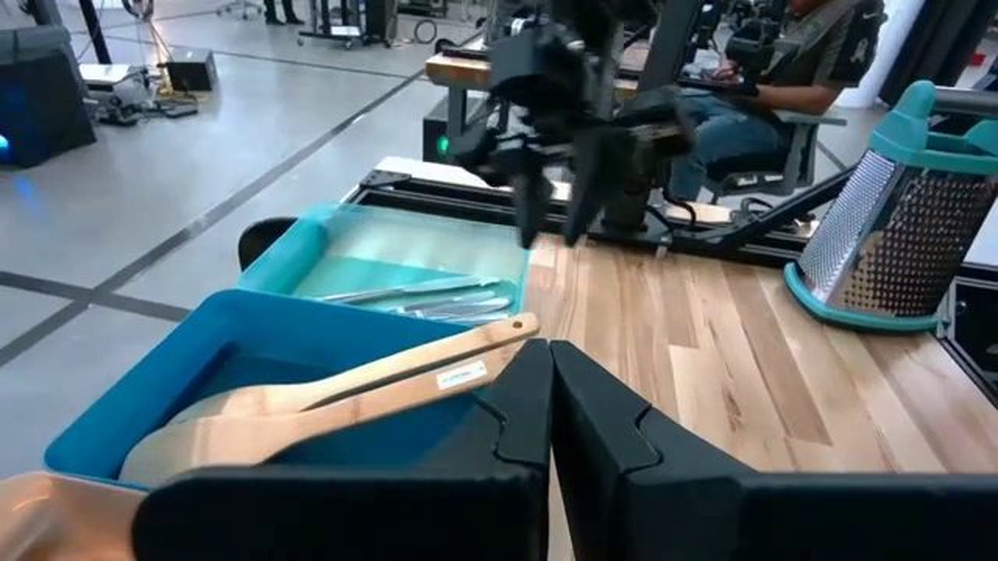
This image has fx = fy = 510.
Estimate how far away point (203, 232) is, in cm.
234.1
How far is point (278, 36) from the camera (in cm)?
564.8
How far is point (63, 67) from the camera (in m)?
2.792
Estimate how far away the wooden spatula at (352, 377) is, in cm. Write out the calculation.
Real size ≈ 26.7 cm
Opposite edges: (197, 418), (538, 329)
Size in the image = √((538 - 197)² + (418 - 329)²) = 352 px
Depth = focal length · real size / size in the image = 510 · 26.7 / 352 = 38.7 cm
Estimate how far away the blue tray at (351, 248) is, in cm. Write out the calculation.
Real size ≈ 29.0 cm
Opposite edges: (270, 247), (528, 265)
Size in the image = √((528 - 270)² + (265 - 247)²) = 259 px
Depth = focal length · real size / size in the image = 510 · 29.0 / 259 = 57.1 cm
